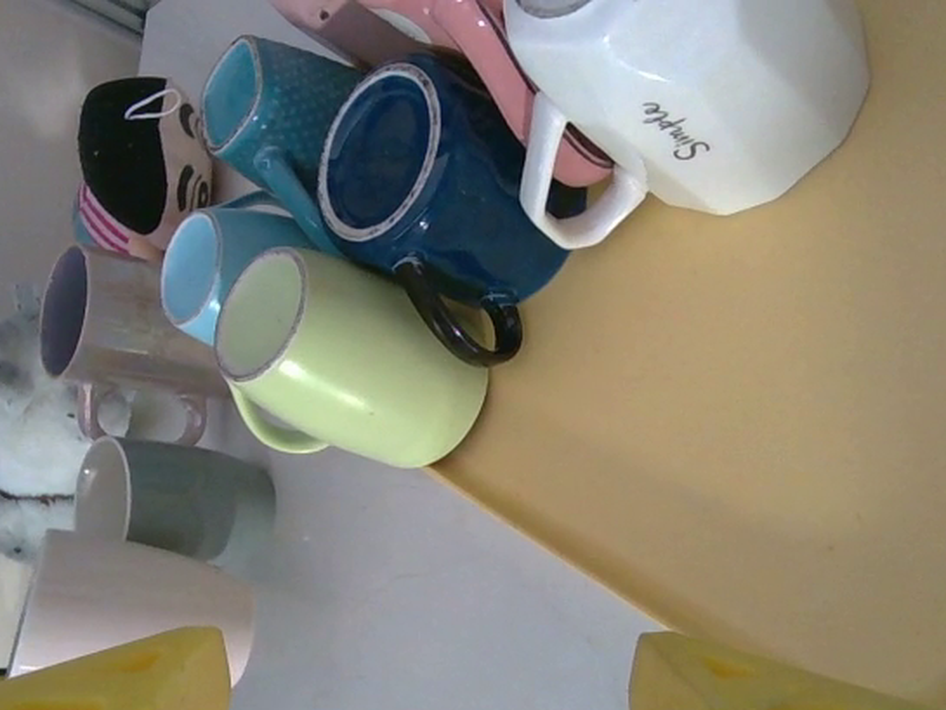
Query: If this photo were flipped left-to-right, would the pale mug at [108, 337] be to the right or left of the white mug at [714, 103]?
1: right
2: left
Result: 1: right
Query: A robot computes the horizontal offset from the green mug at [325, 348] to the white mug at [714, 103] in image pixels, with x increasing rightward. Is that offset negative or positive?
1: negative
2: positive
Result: 2: positive
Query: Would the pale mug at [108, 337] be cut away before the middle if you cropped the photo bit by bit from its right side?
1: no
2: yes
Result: 1: no
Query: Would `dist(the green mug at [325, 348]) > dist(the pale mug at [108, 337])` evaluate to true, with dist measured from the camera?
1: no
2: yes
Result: 1: no
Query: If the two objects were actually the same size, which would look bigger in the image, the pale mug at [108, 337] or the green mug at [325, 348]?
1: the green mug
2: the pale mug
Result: 1: the green mug
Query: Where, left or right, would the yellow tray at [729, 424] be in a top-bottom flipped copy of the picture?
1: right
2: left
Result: 1: right
